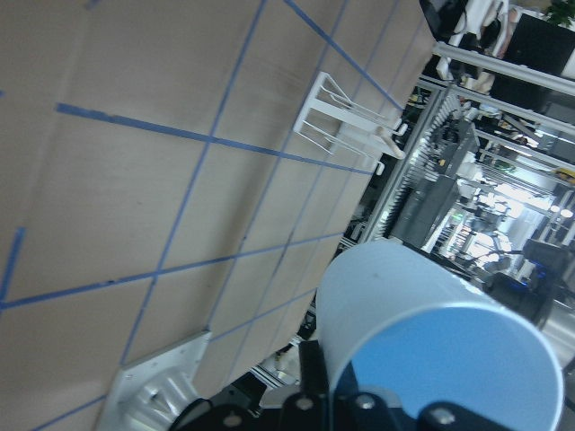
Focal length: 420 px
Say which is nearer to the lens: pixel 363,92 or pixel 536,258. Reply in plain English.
When pixel 363,92 and pixel 536,258 are compared by distance to the camera, the closer is pixel 536,258.
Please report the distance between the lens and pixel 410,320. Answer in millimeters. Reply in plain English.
Looking through the camera, pixel 410,320 is about 193 mm away.
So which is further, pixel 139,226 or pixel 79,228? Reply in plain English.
Between pixel 139,226 and pixel 79,228, the one lying at greater depth is pixel 139,226.
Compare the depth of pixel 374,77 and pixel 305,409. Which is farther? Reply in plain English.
Of pixel 374,77 and pixel 305,409, the one with the larger depth is pixel 374,77.
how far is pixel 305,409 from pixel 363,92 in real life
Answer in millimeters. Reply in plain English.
Pixel 363,92 and pixel 305,409 are 1049 mm apart.
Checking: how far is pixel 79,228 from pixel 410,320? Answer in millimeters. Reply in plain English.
Pixel 410,320 lies at a distance from pixel 79,228 of about 450 mm.
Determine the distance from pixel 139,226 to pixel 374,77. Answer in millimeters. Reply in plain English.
In the real scene, pixel 139,226 and pixel 374,77 are separated by 756 mm, point to point.
